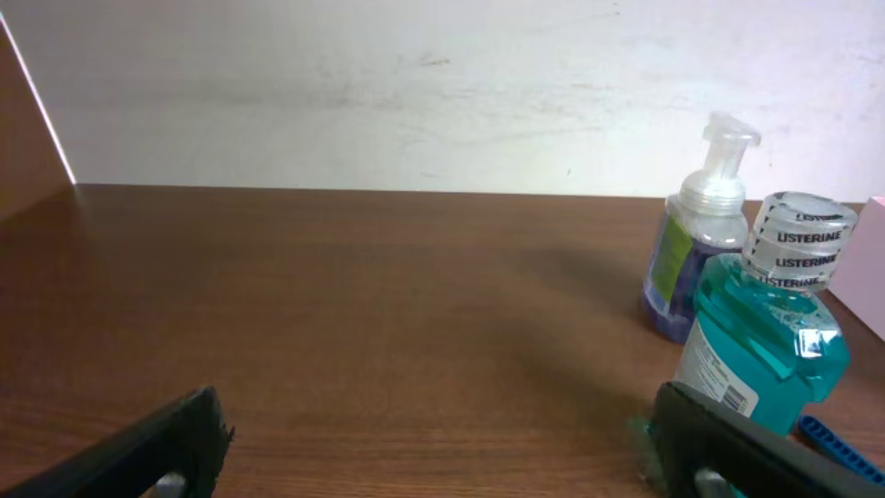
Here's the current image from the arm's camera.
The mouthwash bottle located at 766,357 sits eighteen centimetres from the gripper's fingertips.
